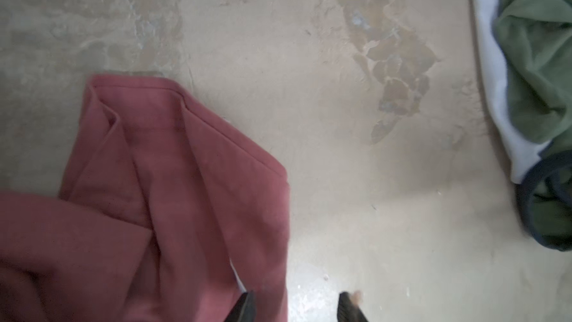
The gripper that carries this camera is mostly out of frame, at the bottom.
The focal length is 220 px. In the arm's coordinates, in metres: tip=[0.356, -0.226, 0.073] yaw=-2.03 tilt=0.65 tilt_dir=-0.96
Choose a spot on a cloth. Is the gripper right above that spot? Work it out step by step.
Cloth: pixel (120, 293)
Where the gripper would land: (286, 295)
Error right in the picture ≈ -0.074 m
Error up in the picture ≈ 0.001 m
Picture right, in the arm's axes = (cos(yaw), sin(yaw)) = (cos(-2.03), sin(-2.03)) = (-0.443, -0.896)
Picture up, in the arm's axes = (-sin(yaw), cos(yaw)) = (0.896, -0.443)
Move = error right · picture right + error up · picture up = -0.074 · (-0.443, -0.896) + 0.001 · (0.896, -0.443) = (0.034, 0.066) m
Goal = tip + move = (0.356, -0.226) + (0.034, 0.066) = (0.390, -0.160) m
Distance to move = √(0.034² + 0.066²) = 0.074 m
Lined up (within 0.02 m)? 0.074 ≥ 0.02, so no
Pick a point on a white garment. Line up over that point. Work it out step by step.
White garment: pixel (523, 151)
Where the gripper would land: (286, 295)
Error right in the picture ≈ 0.269 m
Error up in the picture ≈ 0.093 m
Picture right, in the arm's axes = (cos(yaw), sin(yaw)) = (cos(-2.03), sin(-2.03)) = (-0.443, -0.896)
Picture up, in the arm's axes = (-sin(yaw), cos(yaw)) = (0.896, -0.443)
Move = error right · picture right + error up · picture up = 0.269 · (-0.443, -0.896) + 0.093 · (0.896, -0.443) = (-0.036, -0.282) m
Goal = tip + move = (0.356, -0.226) + (-0.036, -0.282) = (0.320, -0.508) m
Distance to move = √((-0.036)² + (-0.282)²) = 0.284 m
Lined up before the move (within 0.02 m)? 0.284 ≥ 0.02, so no
